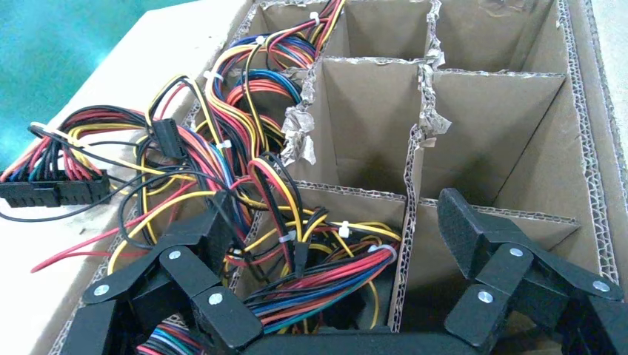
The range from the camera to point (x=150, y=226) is 7.8 inches.
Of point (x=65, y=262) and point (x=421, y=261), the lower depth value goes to point (x=65, y=262).
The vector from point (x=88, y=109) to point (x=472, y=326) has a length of 8.6 inches.
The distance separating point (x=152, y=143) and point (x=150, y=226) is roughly 2.0 inches.
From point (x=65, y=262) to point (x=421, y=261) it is 9.0 inches.
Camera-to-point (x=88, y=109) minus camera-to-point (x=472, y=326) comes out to 4.5 inches.
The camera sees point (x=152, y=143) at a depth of 7.8 inches.
